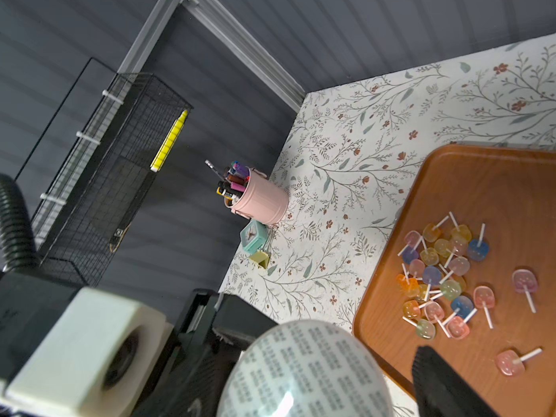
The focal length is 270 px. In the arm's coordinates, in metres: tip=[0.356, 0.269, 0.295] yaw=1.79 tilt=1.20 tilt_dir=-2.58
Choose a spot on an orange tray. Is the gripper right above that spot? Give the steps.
Orange tray: at (545, 208)
Where the gripper would land: (494, 395)
Error right in the picture ≈ 0.105 m
Error up in the picture ≈ 0.159 m
Picture right, in the arm's axes = (cos(yaw), sin(yaw)) = (cos(1.79), sin(1.79)) = (-0.217, 0.976)
Picture up, in the arm's axes = (-sin(yaw), cos(yaw)) = (-0.976, -0.217)
Move = error right * picture right + error up * picture up = 0.105 * (-0.217, 0.976) + 0.159 * (-0.976, -0.217) = (-0.178, 0.068) m
New position = tip + move = (0.356, 0.269) + (-0.178, 0.068) = (0.178, 0.337) m
Length of the move = sqrt((-0.178)^2 + 0.068^2) = 0.191 m
Lined up (within 0.02 m)? 0.191 >= 0.02, so no
